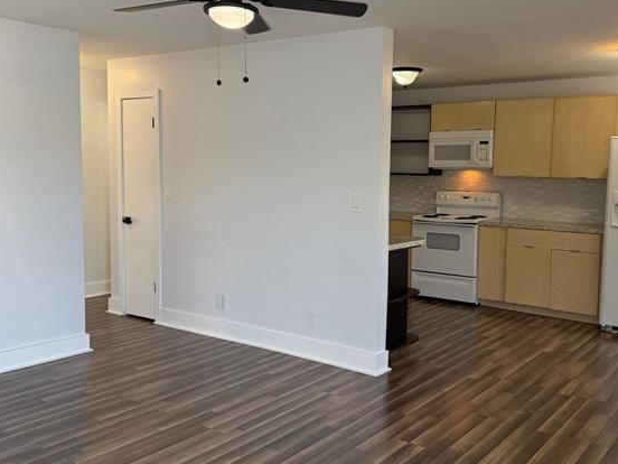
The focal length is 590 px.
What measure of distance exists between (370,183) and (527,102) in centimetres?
290

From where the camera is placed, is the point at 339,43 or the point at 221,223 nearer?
the point at 339,43

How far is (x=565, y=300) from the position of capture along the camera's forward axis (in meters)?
5.89

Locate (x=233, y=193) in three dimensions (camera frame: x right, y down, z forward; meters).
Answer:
(-0.65, -0.34, 5.15)

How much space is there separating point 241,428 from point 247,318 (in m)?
1.72

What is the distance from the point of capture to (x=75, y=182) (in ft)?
15.8

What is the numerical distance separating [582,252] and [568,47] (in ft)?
7.24

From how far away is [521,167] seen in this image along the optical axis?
631 cm

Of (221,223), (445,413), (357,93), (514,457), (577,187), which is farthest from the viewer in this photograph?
(577,187)

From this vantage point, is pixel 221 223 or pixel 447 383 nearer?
pixel 447 383

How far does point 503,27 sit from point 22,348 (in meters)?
4.18

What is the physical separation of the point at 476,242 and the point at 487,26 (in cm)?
298

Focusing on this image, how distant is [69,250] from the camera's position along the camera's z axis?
483 cm

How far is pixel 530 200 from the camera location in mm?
6623

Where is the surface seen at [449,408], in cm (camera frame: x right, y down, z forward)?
(90, 112, 371)

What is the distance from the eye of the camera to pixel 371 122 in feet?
13.9

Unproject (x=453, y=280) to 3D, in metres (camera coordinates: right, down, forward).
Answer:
(1.64, 0.55, 6.56)

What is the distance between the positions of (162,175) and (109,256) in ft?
5.95

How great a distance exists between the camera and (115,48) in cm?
536

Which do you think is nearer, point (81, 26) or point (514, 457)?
point (514, 457)

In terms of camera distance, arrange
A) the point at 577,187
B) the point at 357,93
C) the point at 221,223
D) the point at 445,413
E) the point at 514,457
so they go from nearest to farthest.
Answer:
the point at 514,457 → the point at 445,413 → the point at 357,93 → the point at 221,223 → the point at 577,187

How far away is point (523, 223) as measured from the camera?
20.7 feet

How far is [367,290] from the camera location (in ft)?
14.3
